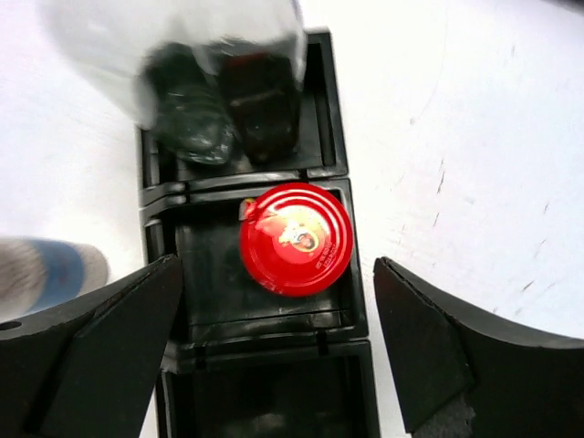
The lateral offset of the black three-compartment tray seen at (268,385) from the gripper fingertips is 15 millimeters to the left.
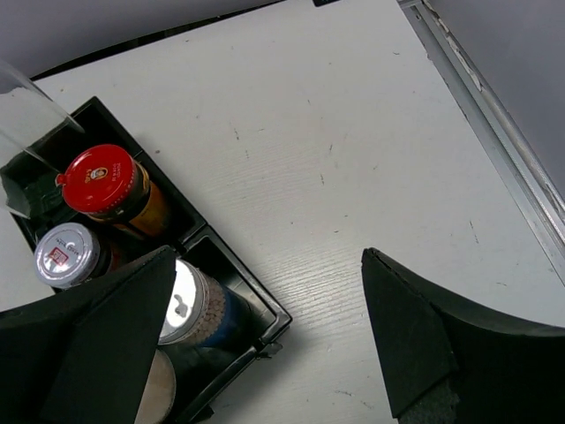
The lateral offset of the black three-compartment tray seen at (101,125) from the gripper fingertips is 216 millimeters to the left.
